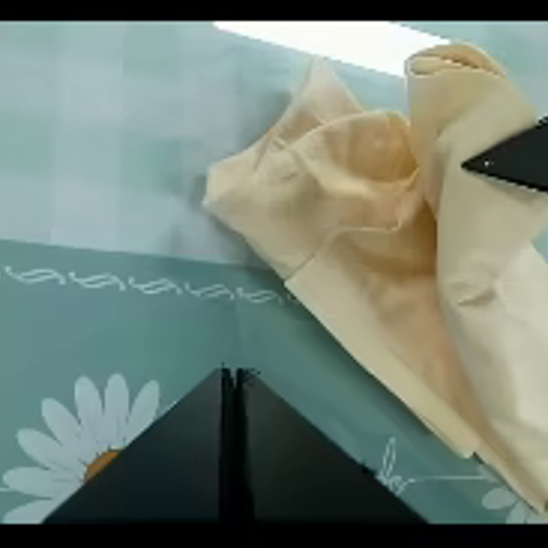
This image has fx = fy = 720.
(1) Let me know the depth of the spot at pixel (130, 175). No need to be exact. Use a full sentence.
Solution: The spot at pixel (130, 175) is at a depth of 42 cm.
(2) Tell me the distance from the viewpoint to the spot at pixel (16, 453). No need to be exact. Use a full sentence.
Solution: In camera coordinates, the spot at pixel (16, 453) has a depth of 36 cm.
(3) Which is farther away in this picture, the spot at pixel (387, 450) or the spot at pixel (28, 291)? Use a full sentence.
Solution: Between the spot at pixel (387, 450) and the spot at pixel (28, 291), the object deeper in the scene is the spot at pixel (387, 450).
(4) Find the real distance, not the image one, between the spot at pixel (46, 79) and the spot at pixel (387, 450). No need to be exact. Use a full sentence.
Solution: The real-world distance between the spot at pixel (46, 79) and the spot at pixel (387, 450) is approximately 31 cm.
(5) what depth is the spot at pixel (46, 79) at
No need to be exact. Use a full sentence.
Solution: Measured from the camera, the spot at pixel (46, 79) is 41 cm away.
